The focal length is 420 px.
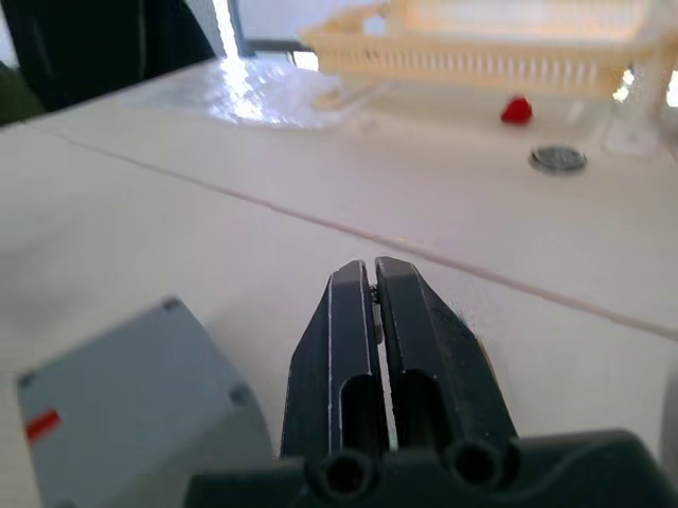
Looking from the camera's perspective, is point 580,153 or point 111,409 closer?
point 111,409

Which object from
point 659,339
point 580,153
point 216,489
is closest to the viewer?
point 216,489

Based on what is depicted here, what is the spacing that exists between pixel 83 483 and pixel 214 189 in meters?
0.29

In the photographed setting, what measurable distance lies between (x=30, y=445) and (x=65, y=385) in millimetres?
22

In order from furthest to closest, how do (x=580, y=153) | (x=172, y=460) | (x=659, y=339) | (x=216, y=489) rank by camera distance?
(x=580, y=153) → (x=659, y=339) → (x=172, y=460) → (x=216, y=489)

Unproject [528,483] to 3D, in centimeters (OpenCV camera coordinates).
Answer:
(2.2, 2.8, 4.9)

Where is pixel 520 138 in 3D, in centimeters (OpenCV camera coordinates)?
(18.3, -11.5, 41.6)

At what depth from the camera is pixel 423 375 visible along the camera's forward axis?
6.3 centimetres

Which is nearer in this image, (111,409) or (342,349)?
(342,349)

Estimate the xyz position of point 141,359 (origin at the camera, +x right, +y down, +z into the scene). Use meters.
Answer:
(-0.078, 0.043, 0.161)

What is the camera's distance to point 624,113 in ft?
1.23

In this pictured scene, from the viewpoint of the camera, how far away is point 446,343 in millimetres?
68

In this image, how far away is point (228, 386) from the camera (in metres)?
0.15

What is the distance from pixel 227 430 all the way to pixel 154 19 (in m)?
0.97

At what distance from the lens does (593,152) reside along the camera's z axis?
393 mm

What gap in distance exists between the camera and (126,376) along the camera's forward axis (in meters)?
0.15

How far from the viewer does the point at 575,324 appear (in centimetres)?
23.7

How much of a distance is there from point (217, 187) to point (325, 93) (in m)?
0.23

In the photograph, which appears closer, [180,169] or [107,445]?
[107,445]

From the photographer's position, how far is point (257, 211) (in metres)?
0.35

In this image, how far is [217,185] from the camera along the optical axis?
15.33 inches

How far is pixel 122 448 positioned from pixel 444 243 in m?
0.23
